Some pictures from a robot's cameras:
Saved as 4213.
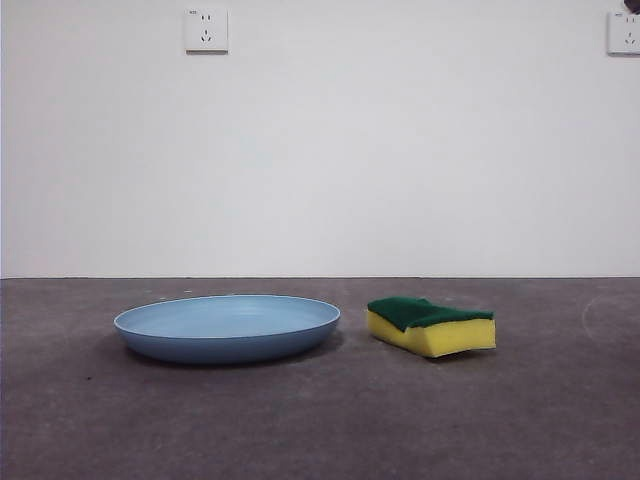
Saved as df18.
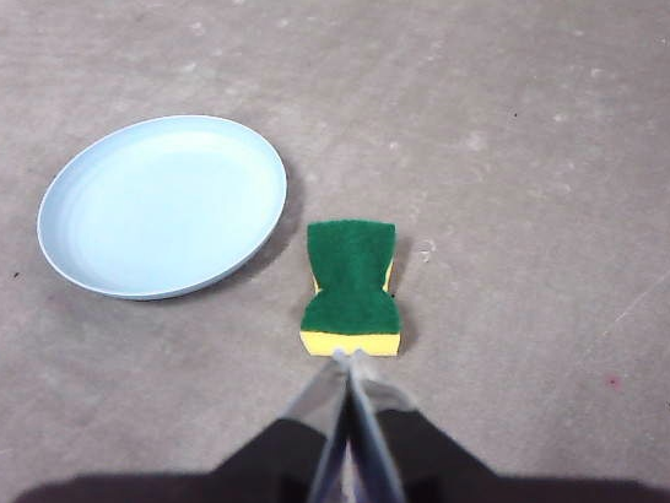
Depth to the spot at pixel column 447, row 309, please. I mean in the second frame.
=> 40.6 cm
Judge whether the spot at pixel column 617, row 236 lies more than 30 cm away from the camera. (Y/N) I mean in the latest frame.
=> Y
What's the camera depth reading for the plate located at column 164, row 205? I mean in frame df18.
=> 47.8 cm
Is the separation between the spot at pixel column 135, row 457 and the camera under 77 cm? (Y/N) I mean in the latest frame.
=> Y
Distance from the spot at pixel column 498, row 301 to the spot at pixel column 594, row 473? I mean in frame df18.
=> 12.9 cm
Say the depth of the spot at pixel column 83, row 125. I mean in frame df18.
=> 55.6 cm
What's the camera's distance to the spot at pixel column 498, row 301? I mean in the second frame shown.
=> 40.6 cm
